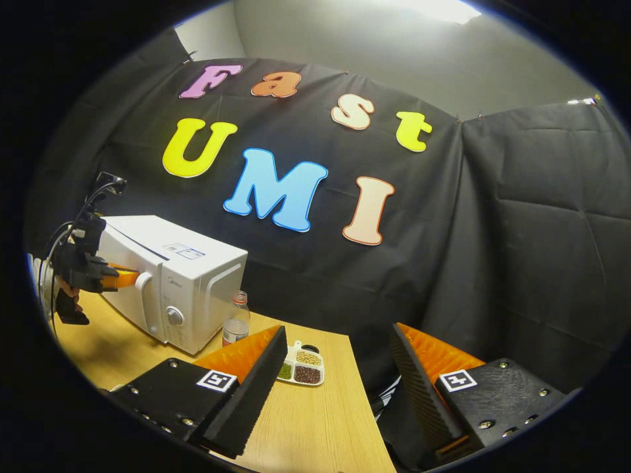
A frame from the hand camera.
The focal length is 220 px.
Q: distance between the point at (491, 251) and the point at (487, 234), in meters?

0.076 m.

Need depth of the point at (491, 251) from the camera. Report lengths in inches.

19.9 in.

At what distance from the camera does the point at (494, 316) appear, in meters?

0.421 m.

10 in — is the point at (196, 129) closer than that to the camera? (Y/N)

N.

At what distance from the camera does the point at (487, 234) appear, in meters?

0.543 m.

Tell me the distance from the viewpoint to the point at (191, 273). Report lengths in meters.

0.348 m.

